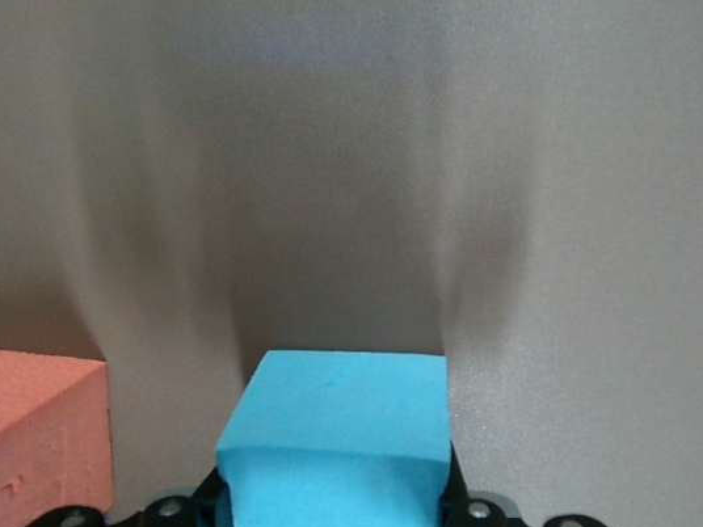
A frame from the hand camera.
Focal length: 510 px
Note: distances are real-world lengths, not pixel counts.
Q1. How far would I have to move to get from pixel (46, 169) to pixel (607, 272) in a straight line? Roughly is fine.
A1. about 19 centimetres

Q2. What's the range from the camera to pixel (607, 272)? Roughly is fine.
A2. about 16 centimetres

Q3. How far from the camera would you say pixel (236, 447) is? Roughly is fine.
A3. about 12 centimetres

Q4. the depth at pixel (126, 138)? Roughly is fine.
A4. about 17 centimetres

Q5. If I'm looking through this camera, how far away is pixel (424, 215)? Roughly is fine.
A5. about 16 centimetres

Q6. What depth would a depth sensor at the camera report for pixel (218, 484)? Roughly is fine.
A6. about 13 centimetres

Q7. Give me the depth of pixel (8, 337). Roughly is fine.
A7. about 19 centimetres

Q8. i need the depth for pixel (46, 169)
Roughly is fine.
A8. about 17 centimetres

